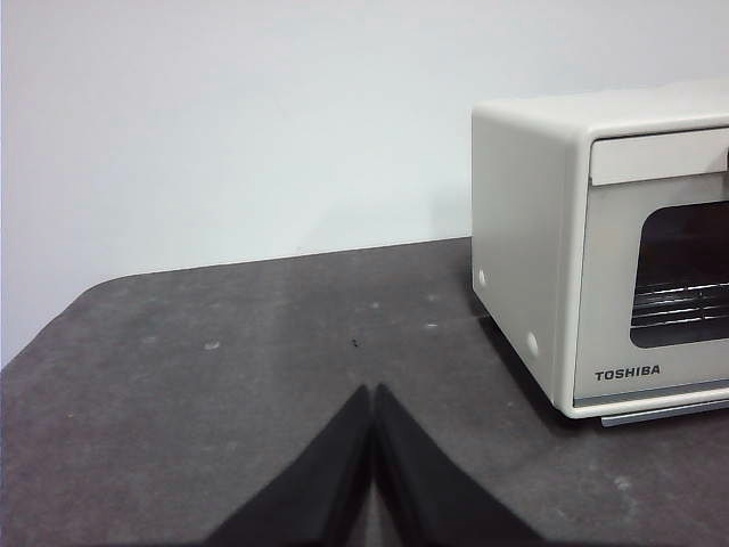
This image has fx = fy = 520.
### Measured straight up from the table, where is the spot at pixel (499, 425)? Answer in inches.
Its height is 0.0 inches.

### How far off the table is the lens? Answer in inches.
It's 9.5 inches up.

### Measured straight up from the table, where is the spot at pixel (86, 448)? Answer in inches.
Its height is 0.0 inches.

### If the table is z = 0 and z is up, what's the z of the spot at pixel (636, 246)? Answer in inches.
It's 5.4 inches up.

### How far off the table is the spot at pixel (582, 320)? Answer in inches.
Its height is 3.7 inches.

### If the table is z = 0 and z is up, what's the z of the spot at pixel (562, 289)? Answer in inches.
It's 4.4 inches up.

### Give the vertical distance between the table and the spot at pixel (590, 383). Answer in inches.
It's 1.9 inches up.

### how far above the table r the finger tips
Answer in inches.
The drop is 6.6 inches.

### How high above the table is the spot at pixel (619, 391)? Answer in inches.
It's 1.5 inches up.

